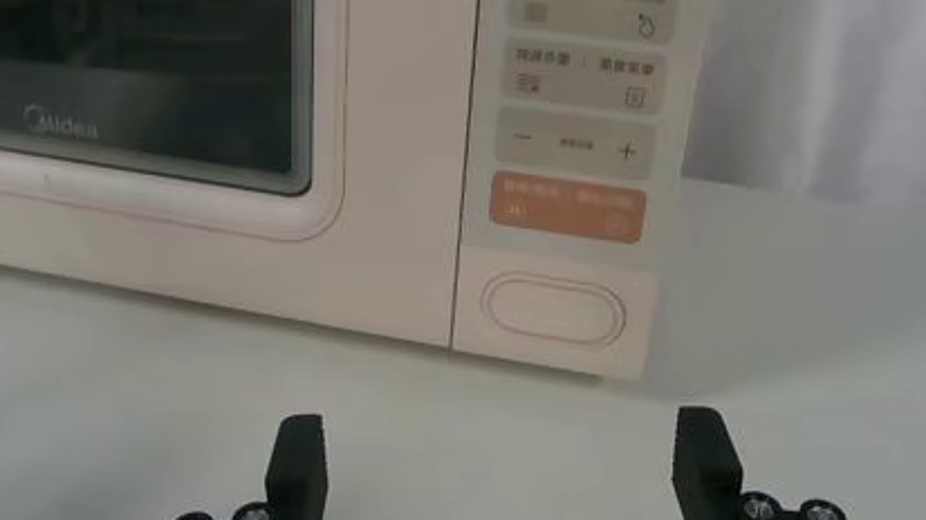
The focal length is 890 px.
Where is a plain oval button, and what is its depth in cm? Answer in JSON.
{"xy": [550, 305], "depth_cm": 35.6}
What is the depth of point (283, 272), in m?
0.378
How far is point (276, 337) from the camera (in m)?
0.394
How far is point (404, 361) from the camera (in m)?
0.385
